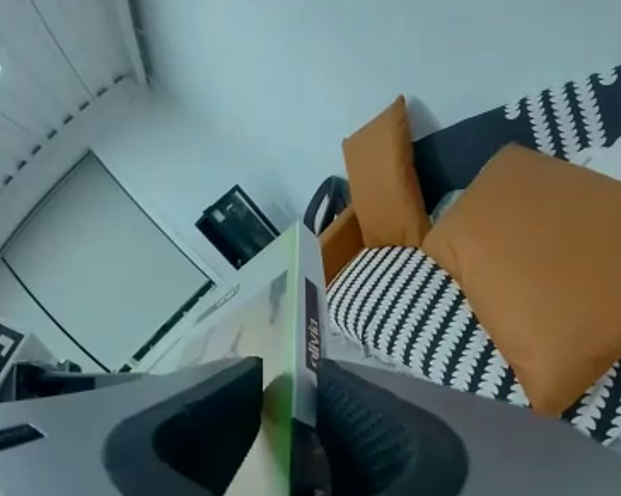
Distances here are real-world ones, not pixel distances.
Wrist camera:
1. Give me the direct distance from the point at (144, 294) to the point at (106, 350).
Roughly 3.0 ft.
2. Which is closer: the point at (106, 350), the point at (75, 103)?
The point at (75, 103).
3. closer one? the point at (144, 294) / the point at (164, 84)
The point at (164, 84).
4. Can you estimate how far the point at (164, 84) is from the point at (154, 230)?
Roughly 5.7 ft.
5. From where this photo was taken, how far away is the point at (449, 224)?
Roughly 2.1 ft.
